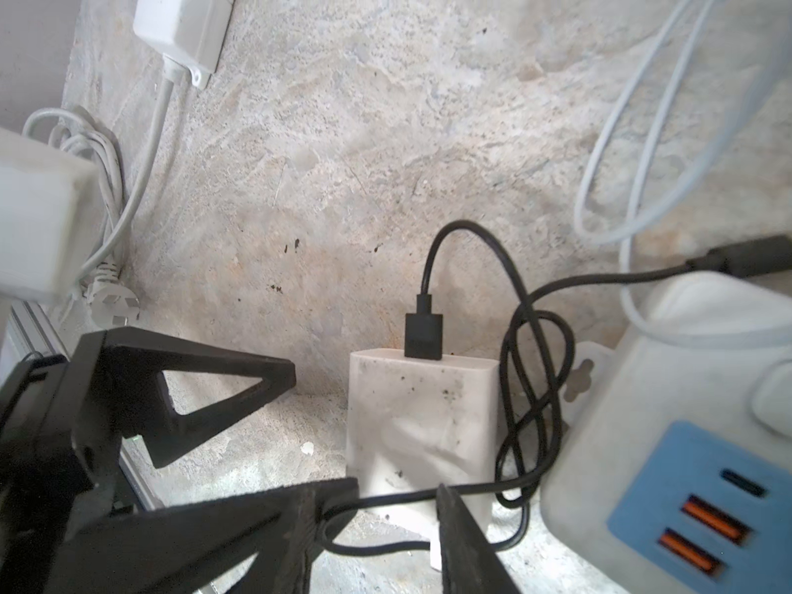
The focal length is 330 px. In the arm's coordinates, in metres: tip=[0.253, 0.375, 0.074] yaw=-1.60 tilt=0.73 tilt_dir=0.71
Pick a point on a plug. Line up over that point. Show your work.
Plug: pixel (423, 322)
Going straight down, the gripper lands at: (407, 478)
Error right in the picture ≈ 0.004 m
Error up in the picture ≈ 0.050 m
Picture right, in the arm's axes = (cos(yaw), sin(yaw)) = (cos(-1.60), sin(-1.60)) = (-0.029, -1.000)
Picture up, in the arm's axes = (-sin(yaw), cos(yaw)) = (1.000, -0.029)
Move = error right × picture right + error up × picture up = 0.004 × (-0.029, -1.000) + 0.050 × (1.000, -0.029) = (0.050, -0.005) m
New position = tip + move = (0.253, 0.375) + (0.050, -0.005) = (0.303, 0.370) m
Length of the move = √(0.050² + (-0.005)²) = 0.050 m
Lined up to begin with (within 0.02 m)? 0.050 ≥ 0.02, so no
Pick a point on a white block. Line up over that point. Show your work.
White block: pixel (423, 407)
Going straight down, the gripper lands at: (407, 478)
Error right in the picture ≈ 0.006 m
Error up in the picture ≈ 0.023 m
Picture right, in the arm's axes = (cos(yaw), sin(yaw)) = (cos(-1.60), sin(-1.60)) = (-0.029, -1.000)
Picture up, in the arm's axes = (-sin(yaw), cos(yaw)) = (1.000, -0.029)
Move = error right × picture right + error up × picture up = 0.006 × (-0.029, -1.000) + 0.023 × (1.000, -0.029) = (0.023, -0.007) m
New position = tip + move = (0.253, 0.375) + (0.023, -0.007) = (0.276, 0.368) m
Length of the move = √(0.023² + (-0.007)²) = 0.024 m
Lined up to begin with (within 0.02 m)? 0.024 ≥ 0.02, so no
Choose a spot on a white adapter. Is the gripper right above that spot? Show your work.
White adapter: pixel (182, 27)
Going straight down, the gripper lands at: (407, 478)
Error right in the picture ≈ -0.139 m
Error up in the picture ≈ 0.213 m
Picture right, in the arm's axes = (cos(yaw), sin(yaw)) = (cos(-1.60), sin(-1.60)) = (-0.029, -1.000)
Picture up, in the arm's axes = (-sin(yaw), cos(yaw)) = (1.000, -0.029)
Move = error right × picture right + error up × picture up = -0.139 × (-0.029, -1.000) + 0.213 × (1.000, -0.029) = (0.217, 0.133) m
New position = tip + move = (0.253, 0.375) + (0.217, 0.133) = (0.470, 0.508) m
Length of the move = √(0.217² + 0.133²) = 0.255 m
Lined up (within 0.02 m)? 0.255 ≥ 0.02, so no
